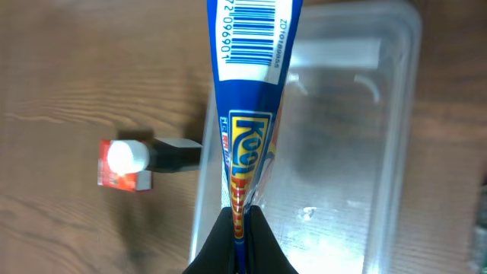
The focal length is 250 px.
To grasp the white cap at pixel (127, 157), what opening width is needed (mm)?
About 38 millimetres.
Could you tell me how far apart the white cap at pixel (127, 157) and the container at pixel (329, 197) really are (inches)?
About 7.6 inches.
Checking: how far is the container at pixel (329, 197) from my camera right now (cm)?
About 24.1 centimetres.
